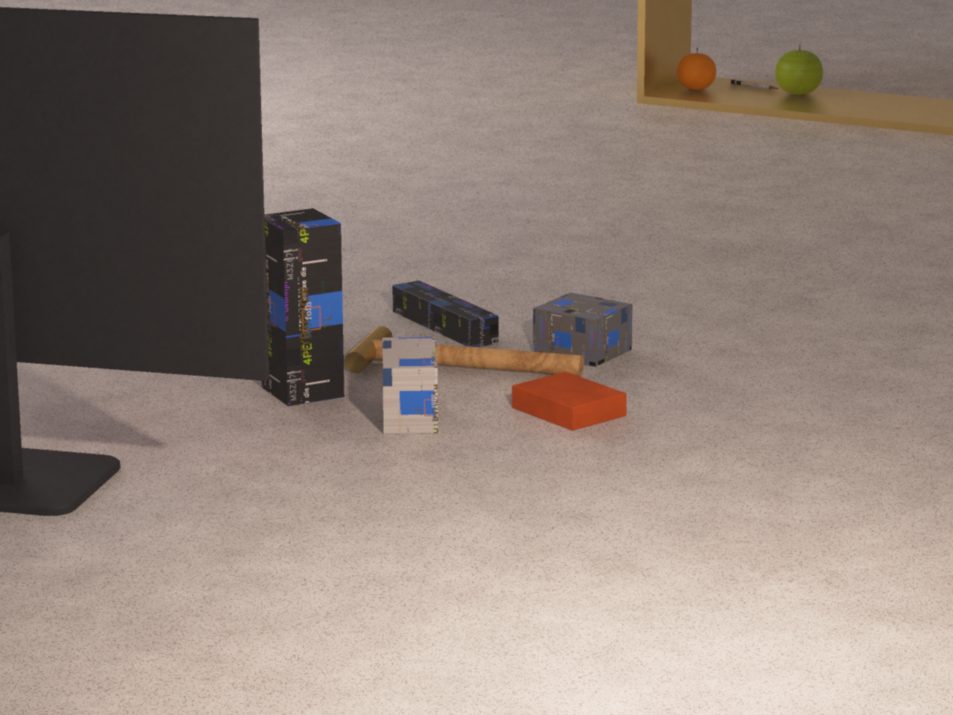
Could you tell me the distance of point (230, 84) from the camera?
8.969ft

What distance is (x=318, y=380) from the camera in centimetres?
318.5

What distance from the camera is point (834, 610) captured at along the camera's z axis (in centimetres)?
259.1

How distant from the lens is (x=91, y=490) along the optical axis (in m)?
2.89

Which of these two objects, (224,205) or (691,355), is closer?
(224,205)

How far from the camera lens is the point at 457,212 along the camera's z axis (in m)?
4.03

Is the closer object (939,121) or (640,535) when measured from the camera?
(640,535)

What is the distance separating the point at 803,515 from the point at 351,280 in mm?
1023

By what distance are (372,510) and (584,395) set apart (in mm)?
374

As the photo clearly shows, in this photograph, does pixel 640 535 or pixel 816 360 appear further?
pixel 816 360

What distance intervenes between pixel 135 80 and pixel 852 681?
937 millimetres

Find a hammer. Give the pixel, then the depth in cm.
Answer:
[470,357], 329.6 cm

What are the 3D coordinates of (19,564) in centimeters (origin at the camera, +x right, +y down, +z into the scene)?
(-45.1, 20.4, 271.1)

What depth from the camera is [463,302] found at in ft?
11.32

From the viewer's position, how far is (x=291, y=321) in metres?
3.15

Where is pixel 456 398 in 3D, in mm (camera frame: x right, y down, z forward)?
(-24, 48, 3201)

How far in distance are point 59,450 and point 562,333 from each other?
0.65 m

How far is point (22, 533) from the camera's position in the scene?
109.92 inches
